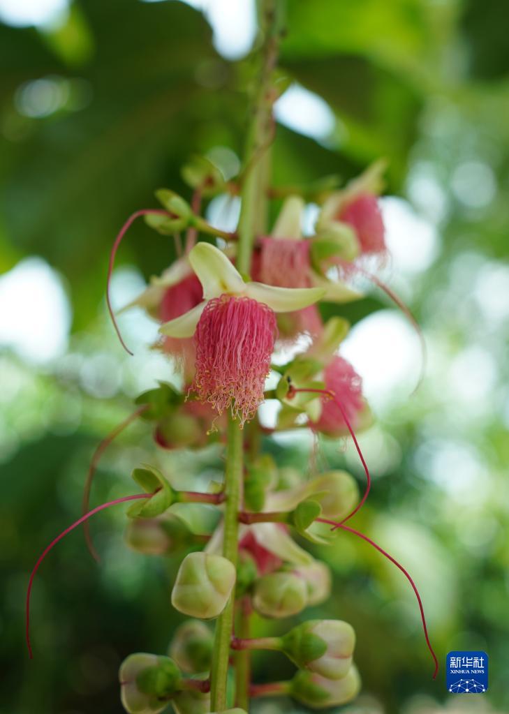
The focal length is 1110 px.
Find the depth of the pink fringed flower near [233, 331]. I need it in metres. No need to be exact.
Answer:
0.21
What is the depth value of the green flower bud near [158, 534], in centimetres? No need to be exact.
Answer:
23
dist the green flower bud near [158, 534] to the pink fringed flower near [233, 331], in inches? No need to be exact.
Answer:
2
